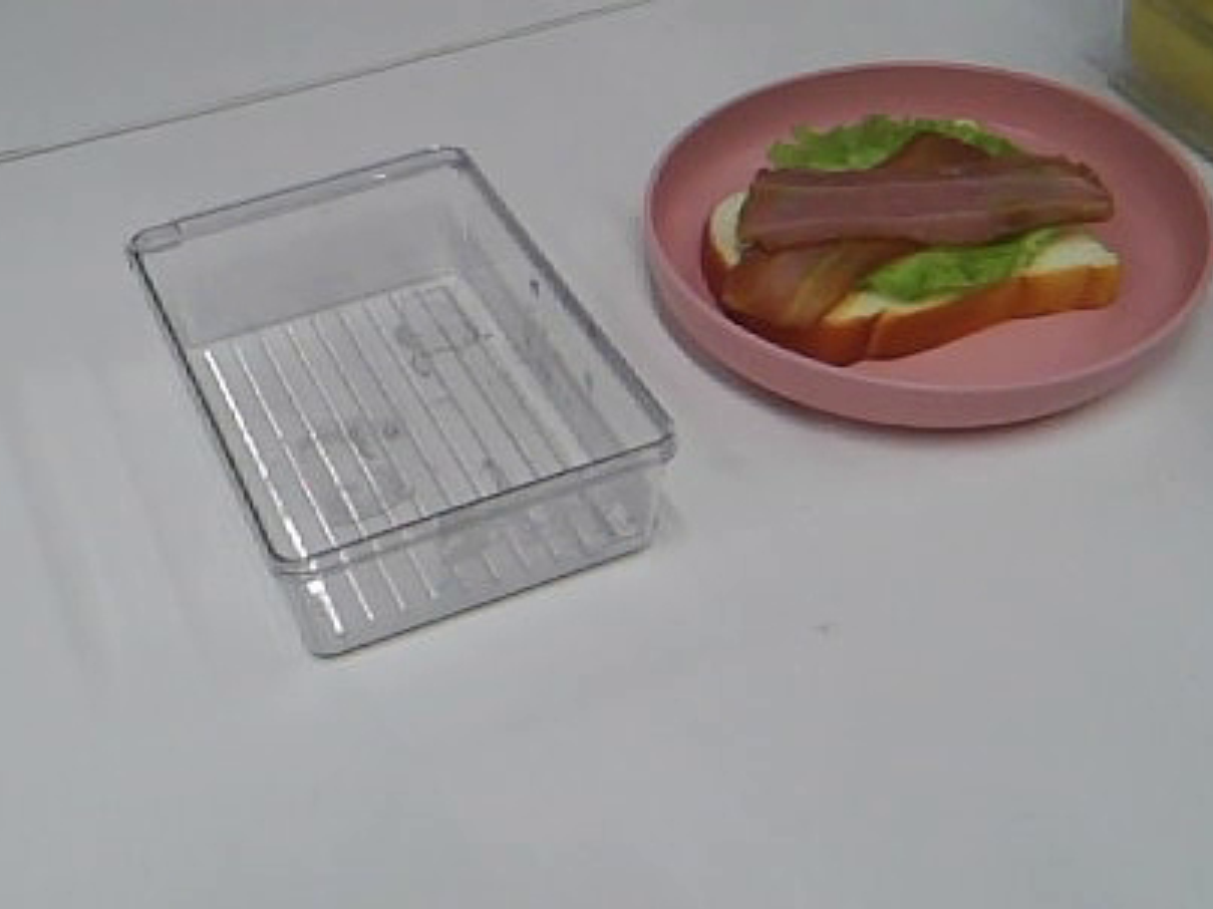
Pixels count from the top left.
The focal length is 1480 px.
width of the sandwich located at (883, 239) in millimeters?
153 mm.
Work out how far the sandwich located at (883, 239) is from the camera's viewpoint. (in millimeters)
546 mm.
